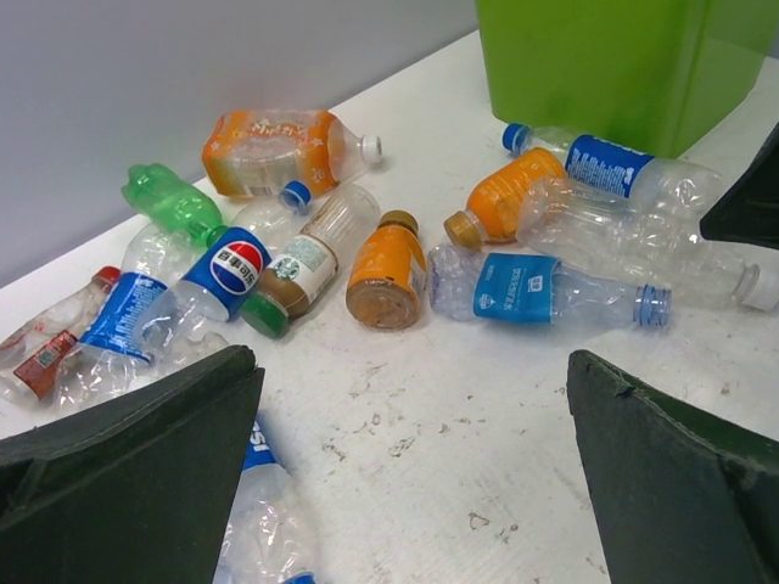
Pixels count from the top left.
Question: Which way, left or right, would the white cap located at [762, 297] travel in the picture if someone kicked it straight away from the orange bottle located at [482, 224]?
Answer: right

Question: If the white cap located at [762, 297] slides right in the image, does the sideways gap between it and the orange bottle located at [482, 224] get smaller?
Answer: no

